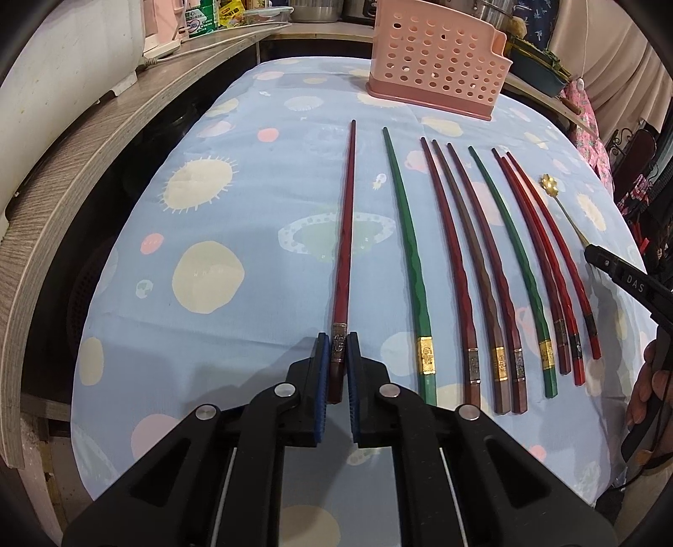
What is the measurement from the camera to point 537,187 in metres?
0.21

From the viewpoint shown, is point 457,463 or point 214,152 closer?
point 457,463

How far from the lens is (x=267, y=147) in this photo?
0.656 feet

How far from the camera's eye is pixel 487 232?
16.5 cm

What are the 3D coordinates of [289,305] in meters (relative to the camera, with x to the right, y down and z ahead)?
(-0.026, 0.017, 0.136)

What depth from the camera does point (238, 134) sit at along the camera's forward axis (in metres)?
0.21

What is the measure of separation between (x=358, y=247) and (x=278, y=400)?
10.7 cm

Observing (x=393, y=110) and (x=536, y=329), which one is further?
(x=393, y=110)

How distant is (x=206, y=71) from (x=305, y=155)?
197 mm

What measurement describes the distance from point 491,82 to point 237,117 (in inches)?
12.83

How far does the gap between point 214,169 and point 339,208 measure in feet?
0.37

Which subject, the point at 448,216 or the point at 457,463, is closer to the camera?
the point at 457,463

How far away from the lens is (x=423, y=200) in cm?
17.9

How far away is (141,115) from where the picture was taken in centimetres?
14.0

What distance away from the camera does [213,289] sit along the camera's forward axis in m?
0.14

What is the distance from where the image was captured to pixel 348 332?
13.0 centimetres

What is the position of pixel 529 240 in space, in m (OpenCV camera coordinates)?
(0.159, -0.027, 0.171)

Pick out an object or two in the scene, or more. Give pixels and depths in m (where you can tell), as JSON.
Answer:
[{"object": "white appliance", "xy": [63, 55]}, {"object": "red chopstick", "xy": [345, 235], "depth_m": 0.158}, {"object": "curved wood-grain counter", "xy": [84, 142]}]
